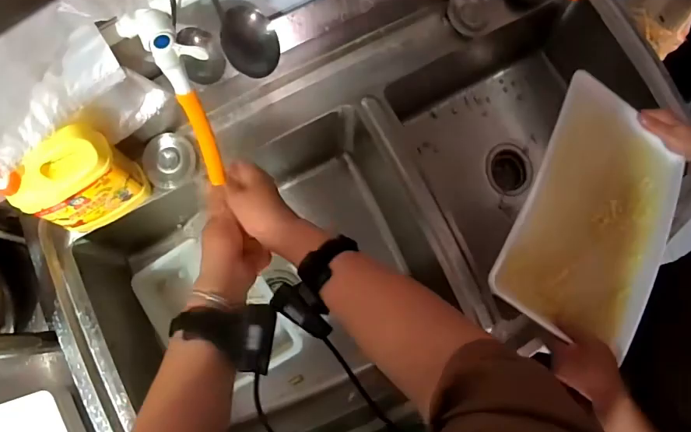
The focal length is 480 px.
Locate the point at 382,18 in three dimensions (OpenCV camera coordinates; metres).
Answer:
(0.070, -0.302, 0.705)

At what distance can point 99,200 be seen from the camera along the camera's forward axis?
577 mm

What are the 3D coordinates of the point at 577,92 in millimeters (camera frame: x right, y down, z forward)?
(338, -159, 607)

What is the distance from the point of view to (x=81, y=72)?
0.416 meters

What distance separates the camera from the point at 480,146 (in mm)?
986

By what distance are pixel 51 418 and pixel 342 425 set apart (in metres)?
0.456

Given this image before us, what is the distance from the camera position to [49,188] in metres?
0.505

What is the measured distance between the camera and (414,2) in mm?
712

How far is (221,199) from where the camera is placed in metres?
0.533

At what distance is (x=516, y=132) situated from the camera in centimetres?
95.9

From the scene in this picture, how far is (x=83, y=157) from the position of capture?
1.627 ft

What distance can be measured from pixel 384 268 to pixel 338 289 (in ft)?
0.163

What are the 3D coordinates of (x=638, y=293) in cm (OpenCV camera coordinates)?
(41.4, 11.2, 56.8)

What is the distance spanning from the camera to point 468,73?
3.548 feet
